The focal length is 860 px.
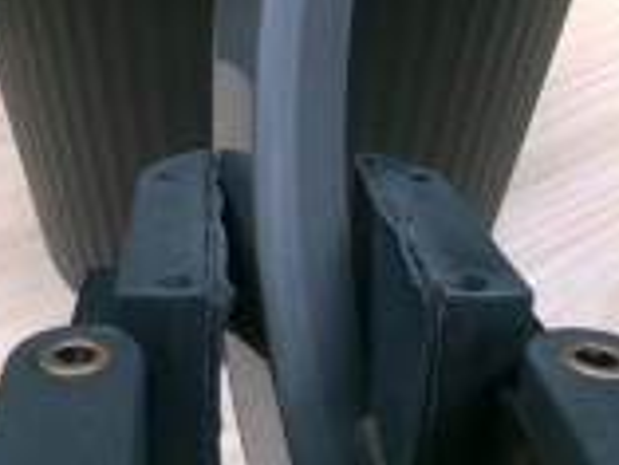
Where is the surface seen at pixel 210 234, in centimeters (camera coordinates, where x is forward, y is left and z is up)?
(7.9, 0.9, 0.0)

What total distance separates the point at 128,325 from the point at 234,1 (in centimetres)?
3.3

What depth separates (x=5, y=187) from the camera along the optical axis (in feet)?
1.233

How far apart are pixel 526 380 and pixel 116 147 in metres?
0.200

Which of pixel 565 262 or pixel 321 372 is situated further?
pixel 565 262

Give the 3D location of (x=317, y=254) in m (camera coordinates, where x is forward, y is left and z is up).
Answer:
(0.081, 0.000, -0.002)

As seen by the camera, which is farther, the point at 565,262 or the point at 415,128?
the point at 565,262

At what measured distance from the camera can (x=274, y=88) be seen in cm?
7.8

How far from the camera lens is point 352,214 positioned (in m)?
0.089

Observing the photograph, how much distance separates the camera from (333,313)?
0.083 metres

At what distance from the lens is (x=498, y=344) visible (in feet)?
0.239

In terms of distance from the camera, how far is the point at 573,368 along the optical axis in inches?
2.70

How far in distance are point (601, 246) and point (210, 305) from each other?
324 millimetres

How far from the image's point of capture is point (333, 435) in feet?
0.278

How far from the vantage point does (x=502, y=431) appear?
7.5cm
